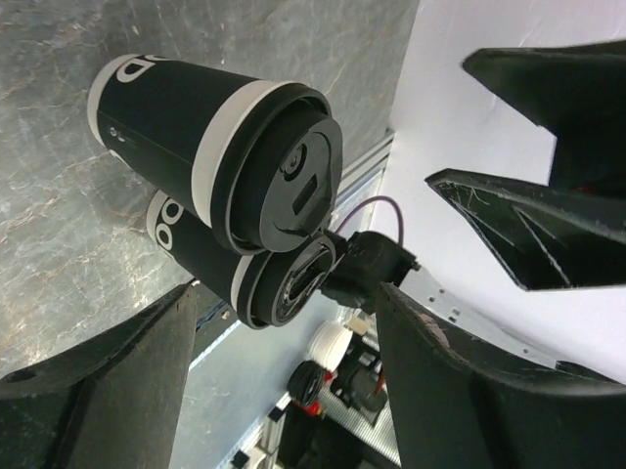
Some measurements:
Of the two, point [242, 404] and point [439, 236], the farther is point [439, 236].
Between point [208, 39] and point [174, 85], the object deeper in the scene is point [208, 39].
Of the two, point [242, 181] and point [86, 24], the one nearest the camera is point [242, 181].
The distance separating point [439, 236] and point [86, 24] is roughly 69 cm.
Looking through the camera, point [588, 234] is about 18 cm away.
